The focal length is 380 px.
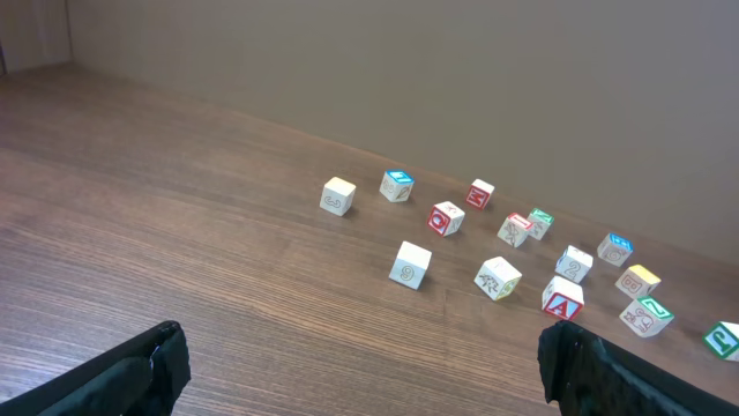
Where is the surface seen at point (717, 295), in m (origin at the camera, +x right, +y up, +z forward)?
(0.498, -0.124, 0.533)

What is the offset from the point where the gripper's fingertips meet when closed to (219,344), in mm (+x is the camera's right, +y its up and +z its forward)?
(-104, -61, 165)

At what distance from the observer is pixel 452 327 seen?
336mm

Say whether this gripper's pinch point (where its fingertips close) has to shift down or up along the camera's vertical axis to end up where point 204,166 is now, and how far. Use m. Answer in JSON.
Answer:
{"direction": "up", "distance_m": 0.084}

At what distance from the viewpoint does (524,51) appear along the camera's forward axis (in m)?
0.517

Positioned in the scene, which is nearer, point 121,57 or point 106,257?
point 106,257

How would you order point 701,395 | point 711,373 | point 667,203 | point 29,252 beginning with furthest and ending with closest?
point 667,203, point 711,373, point 29,252, point 701,395

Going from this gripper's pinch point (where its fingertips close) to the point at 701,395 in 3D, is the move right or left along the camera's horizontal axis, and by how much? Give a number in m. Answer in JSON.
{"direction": "right", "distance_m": 0.054}

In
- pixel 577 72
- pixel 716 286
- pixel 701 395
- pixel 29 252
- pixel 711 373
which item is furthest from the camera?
pixel 716 286

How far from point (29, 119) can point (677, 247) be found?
95.9 centimetres

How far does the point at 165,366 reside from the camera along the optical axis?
86 millimetres

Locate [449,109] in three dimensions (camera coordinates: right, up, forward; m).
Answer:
(0.121, 0.152, 0.570)

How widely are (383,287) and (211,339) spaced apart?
6.15 inches

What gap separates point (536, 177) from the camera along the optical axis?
608 millimetres

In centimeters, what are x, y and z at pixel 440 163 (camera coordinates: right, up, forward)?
(11.5, 7.5, 61.7)

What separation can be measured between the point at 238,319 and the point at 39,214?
19.9 cm

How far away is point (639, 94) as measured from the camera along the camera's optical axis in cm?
52.6

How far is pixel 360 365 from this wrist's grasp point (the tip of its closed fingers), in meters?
0.200

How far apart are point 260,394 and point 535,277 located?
0.335m

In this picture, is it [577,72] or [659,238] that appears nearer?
[577,72]

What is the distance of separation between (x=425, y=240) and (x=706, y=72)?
0.452 meters

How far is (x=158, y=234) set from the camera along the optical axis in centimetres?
33.3

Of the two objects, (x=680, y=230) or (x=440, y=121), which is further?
(x=680, y=230)

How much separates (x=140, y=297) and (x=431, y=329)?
232 millimetres

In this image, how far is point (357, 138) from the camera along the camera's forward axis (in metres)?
0.613

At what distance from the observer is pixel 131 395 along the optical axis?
0.075m

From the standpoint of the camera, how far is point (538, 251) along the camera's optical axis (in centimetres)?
49.6
